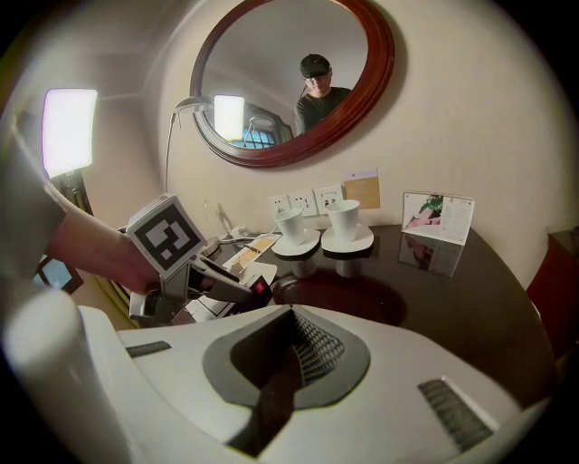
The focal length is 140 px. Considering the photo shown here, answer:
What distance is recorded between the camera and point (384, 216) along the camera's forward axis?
1.228 feet

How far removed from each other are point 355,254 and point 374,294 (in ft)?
0.39

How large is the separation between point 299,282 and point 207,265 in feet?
0.61

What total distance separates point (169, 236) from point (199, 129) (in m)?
0.65

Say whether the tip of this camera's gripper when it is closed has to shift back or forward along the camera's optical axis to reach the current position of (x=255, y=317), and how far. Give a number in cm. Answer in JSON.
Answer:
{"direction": "back", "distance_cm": 2.1}

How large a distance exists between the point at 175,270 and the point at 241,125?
20.40 inches

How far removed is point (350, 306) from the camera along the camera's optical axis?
0.20 m

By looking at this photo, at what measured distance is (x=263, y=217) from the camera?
1.873 feet

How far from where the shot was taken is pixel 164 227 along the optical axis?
0.11m

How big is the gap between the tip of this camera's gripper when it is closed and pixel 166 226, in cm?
13.3

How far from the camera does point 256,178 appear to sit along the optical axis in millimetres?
496

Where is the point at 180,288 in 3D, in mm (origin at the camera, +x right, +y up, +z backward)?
(-123, -61, -122)

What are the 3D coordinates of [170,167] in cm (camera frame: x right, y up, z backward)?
(-80.9, 45.0, -68.4)

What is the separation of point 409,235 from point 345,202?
0.647ft

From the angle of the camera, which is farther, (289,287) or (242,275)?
(242,275)

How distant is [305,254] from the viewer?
14.40 inches

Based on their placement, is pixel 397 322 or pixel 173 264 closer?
pixel 173 264

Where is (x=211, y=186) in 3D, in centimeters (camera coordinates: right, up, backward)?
(-40.1, 24.1, -60.9)

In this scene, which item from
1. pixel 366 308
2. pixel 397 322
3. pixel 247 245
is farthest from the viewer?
pixel 247 245

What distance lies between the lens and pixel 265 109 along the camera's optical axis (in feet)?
1.13

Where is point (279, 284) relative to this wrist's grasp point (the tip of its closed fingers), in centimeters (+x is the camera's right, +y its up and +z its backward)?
(-1.9, -5.8, -18.6)

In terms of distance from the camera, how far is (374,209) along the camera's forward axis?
1.246 feet

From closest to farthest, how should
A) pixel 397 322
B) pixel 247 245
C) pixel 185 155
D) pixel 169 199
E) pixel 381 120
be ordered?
1. pixel 169 199
2. pixel 397 322
3. pixel 381 120
4. pixel 247 245
5. pixel 185 155

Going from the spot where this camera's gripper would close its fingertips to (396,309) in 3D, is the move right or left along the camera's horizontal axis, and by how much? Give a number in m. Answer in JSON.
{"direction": "right", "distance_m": 0.168}

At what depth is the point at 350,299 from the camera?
0.21m

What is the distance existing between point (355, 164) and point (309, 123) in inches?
6.93
